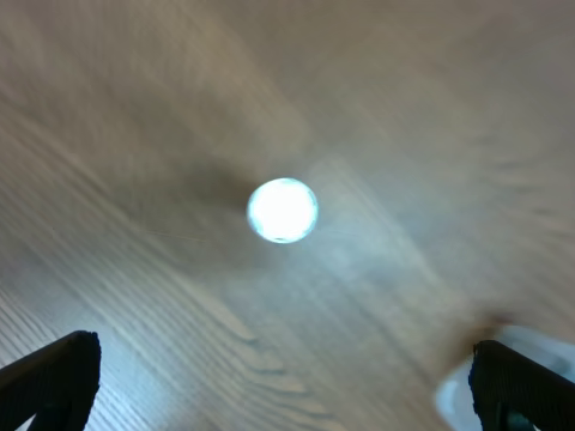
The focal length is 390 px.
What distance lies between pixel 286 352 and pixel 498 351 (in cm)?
28.4

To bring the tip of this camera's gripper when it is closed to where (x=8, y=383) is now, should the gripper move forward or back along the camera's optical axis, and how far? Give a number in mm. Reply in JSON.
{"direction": "back", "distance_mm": 30}

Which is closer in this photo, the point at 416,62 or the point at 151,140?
the point at 151,140

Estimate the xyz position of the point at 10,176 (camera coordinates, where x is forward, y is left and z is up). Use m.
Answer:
(0.318, 0.230, 0.032)

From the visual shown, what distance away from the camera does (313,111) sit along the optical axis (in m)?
0.345

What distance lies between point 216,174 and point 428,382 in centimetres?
27.6

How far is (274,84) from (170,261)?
179mm

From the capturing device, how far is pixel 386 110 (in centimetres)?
35.2

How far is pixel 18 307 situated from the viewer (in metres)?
0.323

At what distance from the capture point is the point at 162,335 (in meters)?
0.337

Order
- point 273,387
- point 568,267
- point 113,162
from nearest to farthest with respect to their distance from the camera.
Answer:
point 113,162, point 273,387, point 568,267

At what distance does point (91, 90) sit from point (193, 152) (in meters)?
0.098

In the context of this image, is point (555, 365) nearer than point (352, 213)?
No

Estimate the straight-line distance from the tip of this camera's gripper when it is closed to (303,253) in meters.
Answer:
0.253

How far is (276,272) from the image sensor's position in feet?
1.134

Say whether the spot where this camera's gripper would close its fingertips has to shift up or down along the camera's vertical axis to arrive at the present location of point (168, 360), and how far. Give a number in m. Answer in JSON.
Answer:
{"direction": "down", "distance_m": 0.093}

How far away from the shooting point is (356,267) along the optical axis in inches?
13.94

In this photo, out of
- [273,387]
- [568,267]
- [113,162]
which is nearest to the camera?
[113,162]

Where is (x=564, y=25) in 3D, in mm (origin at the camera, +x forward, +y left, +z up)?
(370, -265, 181)

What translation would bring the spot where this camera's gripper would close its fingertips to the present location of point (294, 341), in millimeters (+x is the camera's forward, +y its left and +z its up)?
(255, -7, -80)

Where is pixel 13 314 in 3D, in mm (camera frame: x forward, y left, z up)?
(323, 231, -83)

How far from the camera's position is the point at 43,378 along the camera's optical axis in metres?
0.073

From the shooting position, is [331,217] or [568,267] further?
[568,267]

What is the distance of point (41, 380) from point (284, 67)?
31.6 cm

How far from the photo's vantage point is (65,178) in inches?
12.74

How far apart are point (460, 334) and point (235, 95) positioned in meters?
0.303

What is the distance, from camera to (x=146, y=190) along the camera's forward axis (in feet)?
1.086
